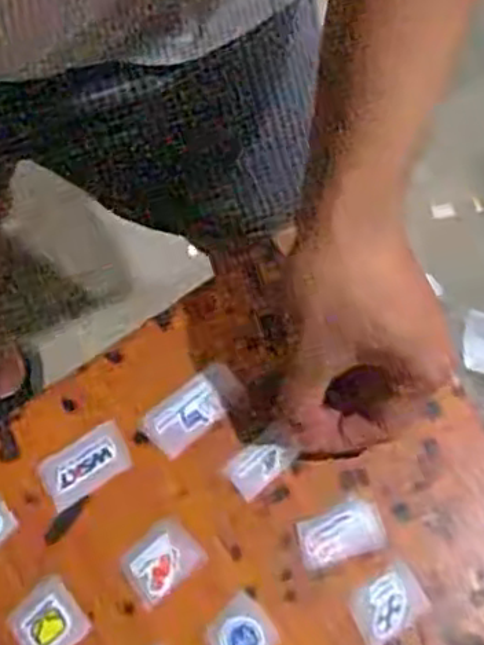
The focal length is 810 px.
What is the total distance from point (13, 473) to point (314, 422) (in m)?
0.16

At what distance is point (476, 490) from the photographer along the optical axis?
448 mm

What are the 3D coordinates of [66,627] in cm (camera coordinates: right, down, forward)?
(-8.7, 14.6, 41.8)

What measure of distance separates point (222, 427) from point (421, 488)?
10.8 cm

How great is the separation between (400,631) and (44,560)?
0.18 m

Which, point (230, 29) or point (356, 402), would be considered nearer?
point (356, 402)

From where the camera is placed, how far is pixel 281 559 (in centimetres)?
43.4

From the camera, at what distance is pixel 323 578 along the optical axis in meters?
0.43

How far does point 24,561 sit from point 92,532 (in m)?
0.04

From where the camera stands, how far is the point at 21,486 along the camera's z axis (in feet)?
1.44

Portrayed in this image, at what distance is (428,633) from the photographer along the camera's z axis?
42.6 centimetres

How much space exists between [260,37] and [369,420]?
229 millimetres

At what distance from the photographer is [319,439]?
43.3 cm

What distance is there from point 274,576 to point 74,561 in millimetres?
100

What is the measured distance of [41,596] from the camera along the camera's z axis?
0.42m

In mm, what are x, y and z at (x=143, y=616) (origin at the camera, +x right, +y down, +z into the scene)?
(-49, 141, 421)

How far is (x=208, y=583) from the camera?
0.43 metres

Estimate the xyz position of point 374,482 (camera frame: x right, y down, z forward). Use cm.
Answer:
(6.8, 8.0, 44.8)

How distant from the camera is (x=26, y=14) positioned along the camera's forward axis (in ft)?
1.24
